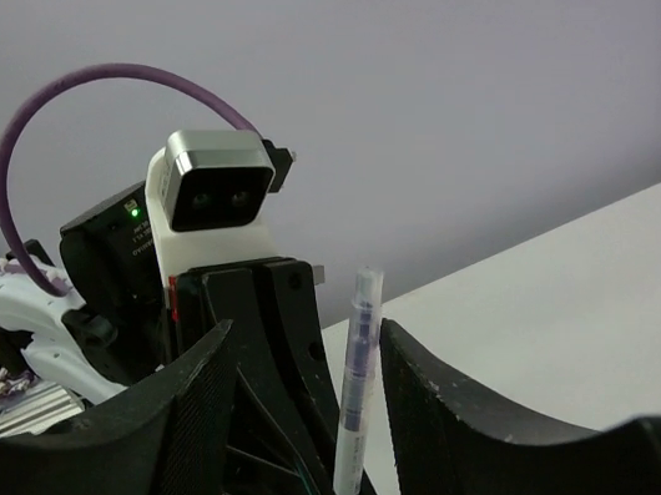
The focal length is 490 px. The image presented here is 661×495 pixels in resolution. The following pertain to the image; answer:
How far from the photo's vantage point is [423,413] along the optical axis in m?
0.092

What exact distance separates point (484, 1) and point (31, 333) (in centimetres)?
65.6

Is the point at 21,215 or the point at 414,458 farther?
the point at 21,215

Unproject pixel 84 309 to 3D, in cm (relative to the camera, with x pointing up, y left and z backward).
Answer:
(-4.4, 17.4, -33.5)

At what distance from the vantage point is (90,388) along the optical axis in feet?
1.456

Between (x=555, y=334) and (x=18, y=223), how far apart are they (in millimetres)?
676

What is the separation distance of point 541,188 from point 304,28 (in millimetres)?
429

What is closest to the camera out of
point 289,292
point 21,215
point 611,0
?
point 289,292

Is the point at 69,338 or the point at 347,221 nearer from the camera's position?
the point at 69,338

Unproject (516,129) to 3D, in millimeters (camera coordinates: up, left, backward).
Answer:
(170, -267, -714)

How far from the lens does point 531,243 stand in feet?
2.344

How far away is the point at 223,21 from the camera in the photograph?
57.9cm

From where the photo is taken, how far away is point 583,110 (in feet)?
2.370

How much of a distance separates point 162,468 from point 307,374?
0.127 m

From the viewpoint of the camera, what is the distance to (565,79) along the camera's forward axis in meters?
0.697

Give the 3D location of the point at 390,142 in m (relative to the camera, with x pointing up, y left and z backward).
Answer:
(0.144, -0.083, -0.683)

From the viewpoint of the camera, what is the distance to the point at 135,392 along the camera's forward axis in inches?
3.59

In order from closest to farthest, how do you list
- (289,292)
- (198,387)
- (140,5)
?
(198,387), (289,292), (140,5)

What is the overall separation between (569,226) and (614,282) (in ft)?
0.484

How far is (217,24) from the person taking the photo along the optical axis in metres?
0.579

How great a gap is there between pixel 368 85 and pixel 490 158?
217 mm

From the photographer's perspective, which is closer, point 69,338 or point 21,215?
point 69,338

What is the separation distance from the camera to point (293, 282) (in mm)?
218
